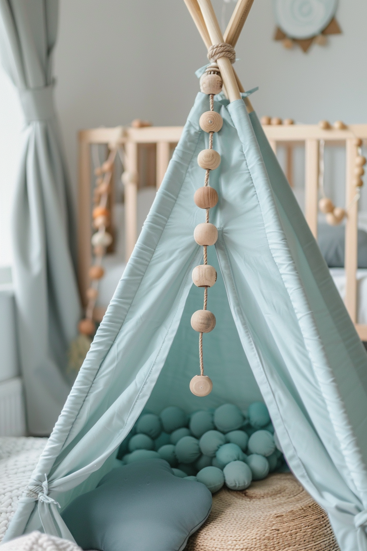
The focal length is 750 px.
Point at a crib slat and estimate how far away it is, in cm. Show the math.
Location: (352, 230)
Opposite edges: (350, 139), (353, 322)
Span in pixels = √((353 − 350)² + (322 − 139)²) = 183 px
Physical span ≈ 50.0 cm
Distance from the camera = focal length × physical span ÷ span in pixels = 750 × 50.0 ÷ 183 = 204.9 cm
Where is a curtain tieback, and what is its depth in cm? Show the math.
Location: (38, 103)
Opposite edges: (37, 88), (38, 120)
Span in pixels = √((38 − 37)² + (120 − 88)²) = 32 px
Physical span ≈ 9.1 cm
Distance from the camera = focal length × physical span ÷ span in pixels = 750 × 9.1 ÷ 32 = 213.3 cm
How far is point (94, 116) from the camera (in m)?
2.571
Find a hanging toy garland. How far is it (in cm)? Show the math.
Location: (206, 203)
Opposite edges: (198, 393), (214, 46)
Span in pixels = √((214 − 198)² + (393 − 46)²) = 347 px
Physical span ≈ 69.7 cm
Distance from the camera = focal length × physical span ÷ span in pixels = 750 × 69.7 ÷ 347 = 150.6 cm
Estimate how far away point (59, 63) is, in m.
2.423
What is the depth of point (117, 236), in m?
2.450
